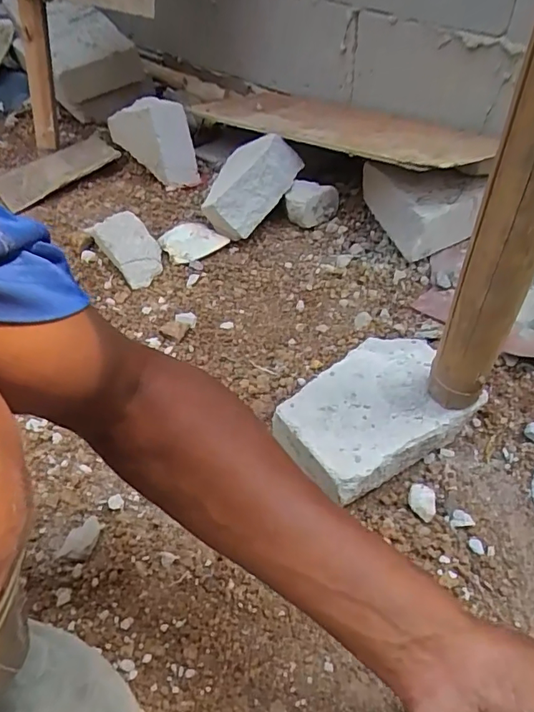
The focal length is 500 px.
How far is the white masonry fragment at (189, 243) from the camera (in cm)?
83.7
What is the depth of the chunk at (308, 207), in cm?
86.5
